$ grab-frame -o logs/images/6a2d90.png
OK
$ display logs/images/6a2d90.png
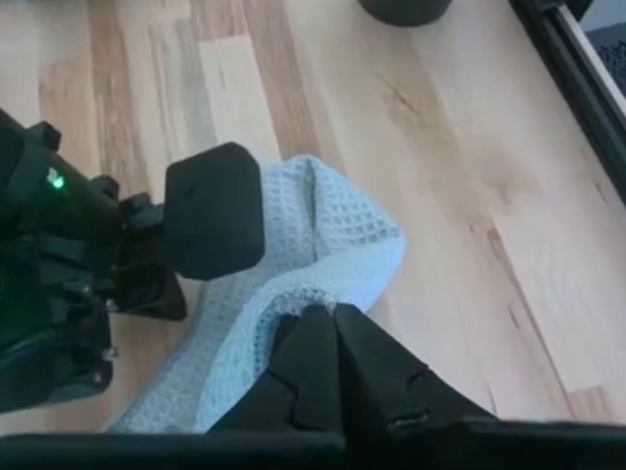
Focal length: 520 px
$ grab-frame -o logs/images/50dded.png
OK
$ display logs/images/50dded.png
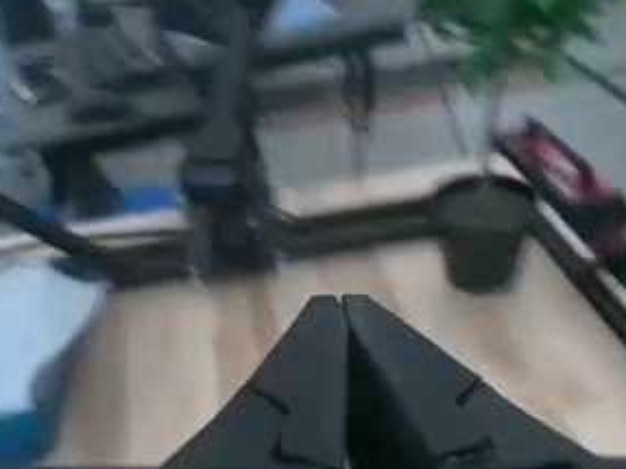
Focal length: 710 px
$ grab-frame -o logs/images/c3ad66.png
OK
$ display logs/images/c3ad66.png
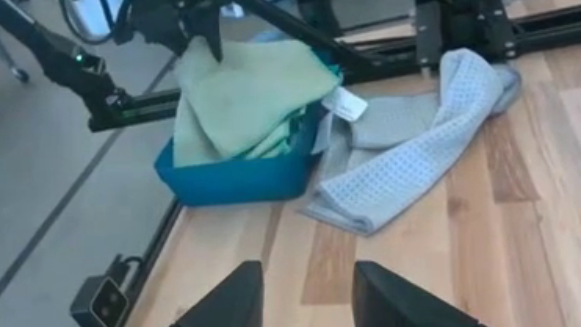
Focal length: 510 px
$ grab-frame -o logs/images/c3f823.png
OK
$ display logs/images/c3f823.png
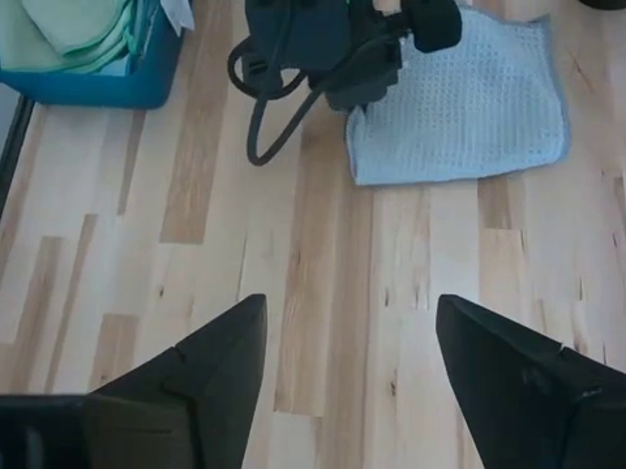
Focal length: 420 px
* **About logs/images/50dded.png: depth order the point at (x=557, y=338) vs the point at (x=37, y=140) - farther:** The point at (x=37, y=140)
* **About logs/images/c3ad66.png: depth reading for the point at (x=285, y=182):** 22.6 in
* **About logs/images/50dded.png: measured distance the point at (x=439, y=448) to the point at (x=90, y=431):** 26.6 in
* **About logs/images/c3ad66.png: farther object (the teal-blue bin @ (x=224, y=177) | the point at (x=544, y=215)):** The teal-blue bin @ (x=224, y=177)
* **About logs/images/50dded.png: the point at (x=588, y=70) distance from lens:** 136.9 in
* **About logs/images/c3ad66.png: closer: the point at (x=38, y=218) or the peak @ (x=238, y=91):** The peak @ (x=238, y=91)
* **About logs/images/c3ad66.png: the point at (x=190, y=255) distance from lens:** 22.0 in
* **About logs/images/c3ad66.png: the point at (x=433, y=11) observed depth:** 28.9 in
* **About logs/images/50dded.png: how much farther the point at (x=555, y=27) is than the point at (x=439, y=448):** 20.8 in
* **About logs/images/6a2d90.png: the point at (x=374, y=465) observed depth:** 2.8 in
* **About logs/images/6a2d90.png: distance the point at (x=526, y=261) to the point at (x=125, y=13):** 14.8 in
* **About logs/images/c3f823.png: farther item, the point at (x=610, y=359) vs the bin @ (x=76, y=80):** The bin @ (x=76, y=80)
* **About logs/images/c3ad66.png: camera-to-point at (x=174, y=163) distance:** 24.3 in
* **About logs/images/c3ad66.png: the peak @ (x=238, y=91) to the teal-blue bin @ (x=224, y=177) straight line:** 4.5 in
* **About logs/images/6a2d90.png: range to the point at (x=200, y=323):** 12.2 in
